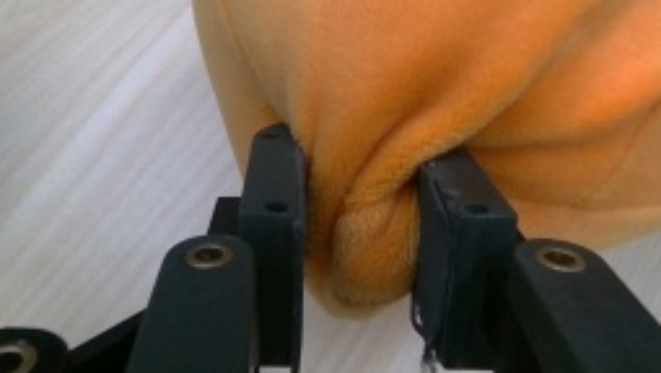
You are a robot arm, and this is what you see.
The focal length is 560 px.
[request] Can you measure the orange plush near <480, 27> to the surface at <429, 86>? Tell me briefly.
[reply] Roughly 1.2cm in a straight line.
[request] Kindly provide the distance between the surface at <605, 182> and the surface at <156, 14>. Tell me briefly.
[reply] approx 21.1cm
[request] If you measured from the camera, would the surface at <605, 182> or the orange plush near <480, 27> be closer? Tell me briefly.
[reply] Closer: the orange plush near <480, 27>
